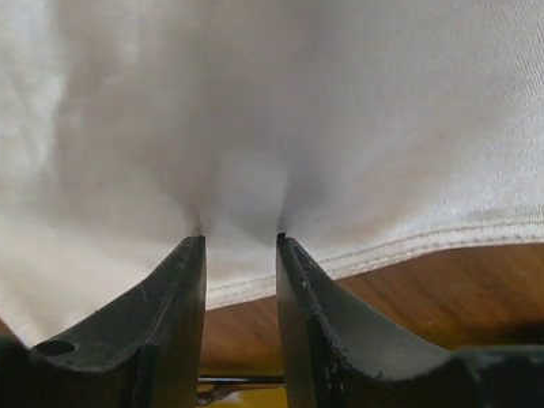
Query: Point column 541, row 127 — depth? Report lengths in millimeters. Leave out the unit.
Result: 118
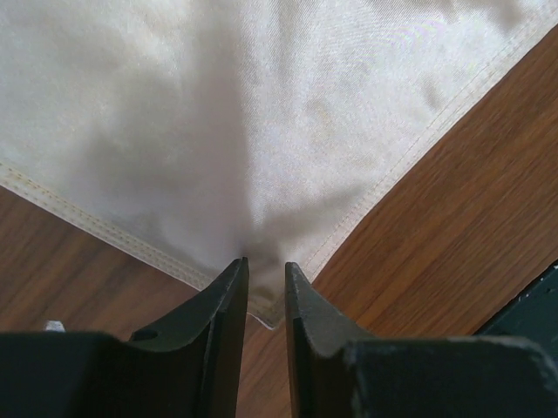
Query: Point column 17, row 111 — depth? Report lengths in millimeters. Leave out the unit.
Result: 110
